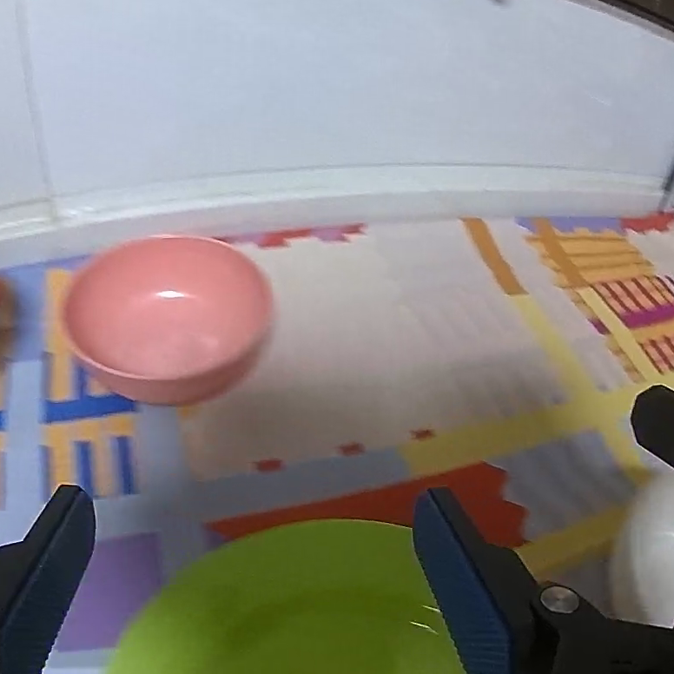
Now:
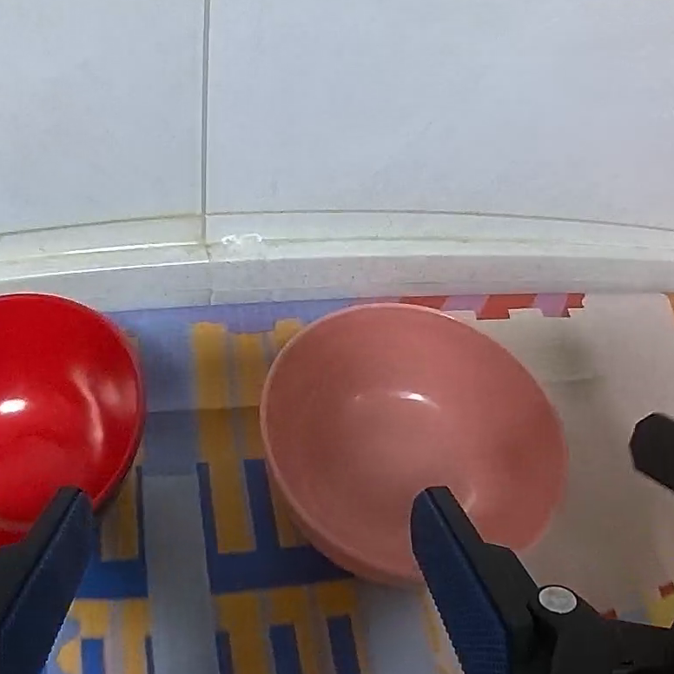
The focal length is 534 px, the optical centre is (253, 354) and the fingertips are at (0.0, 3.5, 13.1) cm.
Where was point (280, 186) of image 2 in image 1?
[97, 172]
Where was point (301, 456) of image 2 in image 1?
[98, 338]
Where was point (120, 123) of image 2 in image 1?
out of view
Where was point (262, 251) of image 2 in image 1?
[93, 217]
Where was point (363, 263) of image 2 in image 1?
[167, 217]
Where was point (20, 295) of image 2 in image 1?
out of view
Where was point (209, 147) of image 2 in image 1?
[46, 153]
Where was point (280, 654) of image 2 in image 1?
[82, 459]
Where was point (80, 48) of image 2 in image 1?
out of view
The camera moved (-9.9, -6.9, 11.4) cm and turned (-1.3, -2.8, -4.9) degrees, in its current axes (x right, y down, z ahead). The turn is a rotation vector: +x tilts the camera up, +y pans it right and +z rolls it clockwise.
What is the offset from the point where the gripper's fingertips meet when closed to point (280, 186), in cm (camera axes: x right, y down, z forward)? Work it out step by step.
Match in image 1: (97, 172)
Lens distortion: too large to triangulate
Depth ≈ 25.3 cm
Right of the camera ≈ 1.3 cm
Down from the camera ≈ -8.2 cm
Offset = (right, down, depth) - fingertips = (1.3, -8.2, 25.3) - (0.0, 3.5, 13.1) = (1.3, -11.7, 12.2) cm
Would closing now pinch that exact spot? no
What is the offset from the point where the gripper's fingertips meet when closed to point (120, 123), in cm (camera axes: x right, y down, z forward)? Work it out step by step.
Match in image 1: out of view, so can't triangulate
Depth ≈ 21.3 cm
Right of the camera ≈ -5.8 cm
Down from the camera ≈ -10.1 cm
Offset = (right, down, depth) - fingertips = (-5.8, -10.1, 21.3) - (0.0, 3.5, 13.1) = (-5.8, -13.6, 8.2) cm
Would closing now pinch that exact spot? no
